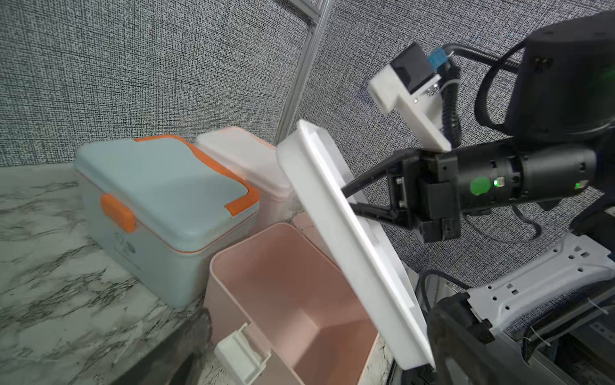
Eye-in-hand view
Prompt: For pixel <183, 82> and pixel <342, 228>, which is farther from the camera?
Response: Pixel <183, 82>.

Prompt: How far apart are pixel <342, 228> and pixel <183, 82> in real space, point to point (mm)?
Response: 619 mm.

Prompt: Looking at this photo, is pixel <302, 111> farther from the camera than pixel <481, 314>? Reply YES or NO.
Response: YES.

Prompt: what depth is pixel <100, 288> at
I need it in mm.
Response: 301 mm.

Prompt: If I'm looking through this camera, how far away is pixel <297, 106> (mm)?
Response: 868 mm.

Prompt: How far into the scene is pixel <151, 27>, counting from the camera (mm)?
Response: 462 mm.

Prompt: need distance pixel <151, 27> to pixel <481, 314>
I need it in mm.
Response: 822 mm.

